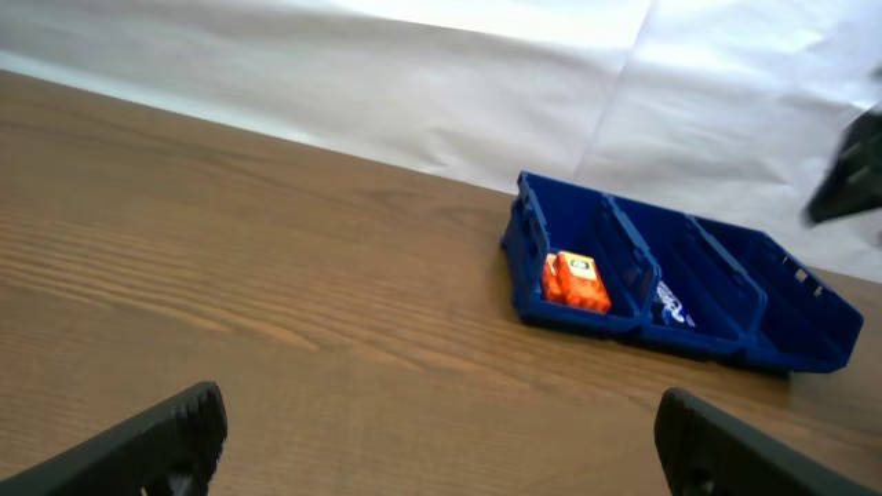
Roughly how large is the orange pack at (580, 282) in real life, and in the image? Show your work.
Physical span ~ 5.2 cm
Opposite edges: (572, 254), (589, 309)
Span in pixels = sqrt((589 - 572)**2 + (309 - 254)**2) = 58 px
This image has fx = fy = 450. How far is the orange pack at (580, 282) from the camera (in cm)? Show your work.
Distance from the camera = focal length * physical span / span in pixels = 450 * 5.2 / 58 = 40.3 cm
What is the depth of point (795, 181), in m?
0.58
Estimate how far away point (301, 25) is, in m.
0.51
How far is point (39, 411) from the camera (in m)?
0.23
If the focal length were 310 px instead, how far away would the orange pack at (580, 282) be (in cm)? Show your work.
Distance from the camera = focal length * physical span / span in pixels = 310 * 5.2 / 58 = 27.8 cm
